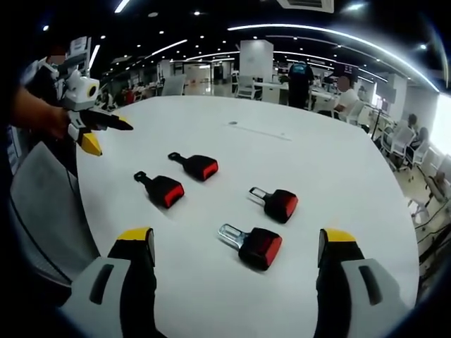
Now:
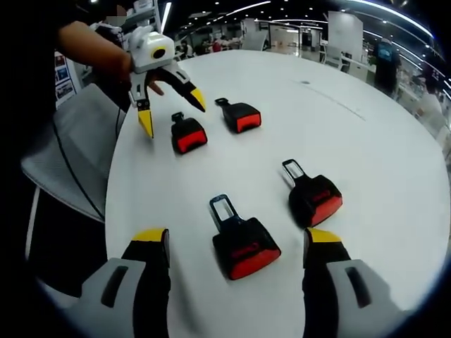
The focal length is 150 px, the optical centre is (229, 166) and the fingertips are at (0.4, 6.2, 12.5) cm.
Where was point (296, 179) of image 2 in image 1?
[263, 198]
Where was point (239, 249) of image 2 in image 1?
[261, 246]
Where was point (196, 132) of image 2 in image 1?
[176, 187]
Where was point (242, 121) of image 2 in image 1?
[206, 170]
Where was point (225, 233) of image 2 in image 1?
[246, 242]
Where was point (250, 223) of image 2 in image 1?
[255, 230]
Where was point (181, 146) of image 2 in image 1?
[167, 202]
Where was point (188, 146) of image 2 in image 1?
[172, 200]
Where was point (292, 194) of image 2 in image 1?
[267, 206]
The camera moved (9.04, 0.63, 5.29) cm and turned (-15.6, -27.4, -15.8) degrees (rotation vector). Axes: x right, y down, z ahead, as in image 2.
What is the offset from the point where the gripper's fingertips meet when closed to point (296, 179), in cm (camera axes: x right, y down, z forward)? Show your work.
Same point in image 1: (263, 198)
Lens distortion: small
With the camera's turn undone = (263, 198) rotated by (15.6, 27.4, 15.8) degrees = (344, 180)
Parallax in x = 344 - 296 = 48 px
Pixels from centre = 344 - 229 = 115 px
Depth = (focal length × move right - pixels from centre × move ahead) / parallax = (150 × 9.04 - 115 × 5.29) / 48 = (1356 - 608.35) / 48 = 747.65 / 48 = 15.6 cm
Right of the camera ≈ 7.5 cm
Down from the camera ≈ 1.5 cm
From the fingertips = (right, down, depth) - fingertips = (7.5, 1.5, 15.6) - (0.4, 6.2, 12.5) = (7.1, -4.7, 3.1) cm
Between the fingers? no
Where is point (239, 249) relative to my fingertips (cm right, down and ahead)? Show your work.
Same point in image 1: (261, 246)
Lens distortion: noticeable, but triangulation still works here
With the camera's turn undone = (261, 246) rotated by (15.6, 27.4, 15.8) degrees = (319, 226)
Parallax in x = 319 - 239 = 80 px
Pixels from centre = 319 - 229 = 90 px
Depth = (focal length × move right - pixels from centre × move ahead) / parallax = (150 × 9.04 - 90 × 5.29) / 80 = (1356 - 476.1) / 80 = 879.9 / 80 = 11.0 cm
Right of the camera ≈ 0.8 cm
Down from the camera ≈ 6.9 cm
From the fingertips = (right, down, depth) - fingertips = (0.8, 6.9, 11.0) - (0.4, 6.2, 12.5) = (0.4, 0.7, -1.5) cm
Between the fingers? yes
